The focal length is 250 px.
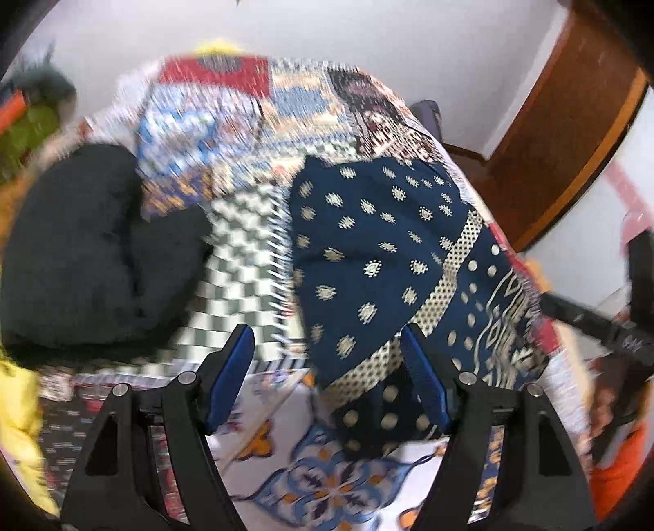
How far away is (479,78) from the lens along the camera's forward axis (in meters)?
1.12

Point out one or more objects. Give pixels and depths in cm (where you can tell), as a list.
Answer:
- black garment (90, 245)
- wooden door (572, 123)
- patchwork bedspread (245, 262): 22.6 cm

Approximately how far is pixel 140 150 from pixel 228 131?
0.504ft

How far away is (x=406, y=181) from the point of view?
0.617ft

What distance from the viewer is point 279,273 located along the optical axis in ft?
0.73

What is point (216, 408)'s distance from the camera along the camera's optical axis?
0.06 meters

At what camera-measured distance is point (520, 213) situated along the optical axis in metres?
1.52

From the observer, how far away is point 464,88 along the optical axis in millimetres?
1202

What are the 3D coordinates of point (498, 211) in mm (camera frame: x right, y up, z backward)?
(1216, 367, -1456)

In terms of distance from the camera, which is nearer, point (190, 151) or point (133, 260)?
point (133, 260)

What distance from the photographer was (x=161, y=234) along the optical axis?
188 mm

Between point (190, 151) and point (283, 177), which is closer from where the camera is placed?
point (283, 177)

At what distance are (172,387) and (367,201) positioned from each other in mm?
165

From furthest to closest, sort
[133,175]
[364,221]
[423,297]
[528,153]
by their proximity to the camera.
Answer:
1. [528,153]
2. [133,175]
3. [364,221]
4. [423,297]

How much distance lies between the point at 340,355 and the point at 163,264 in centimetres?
13.9

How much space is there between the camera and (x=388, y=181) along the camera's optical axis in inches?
7.25

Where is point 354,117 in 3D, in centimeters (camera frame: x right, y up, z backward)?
(5.0, 27.5, -41.4)

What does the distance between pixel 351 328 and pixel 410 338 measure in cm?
5.2
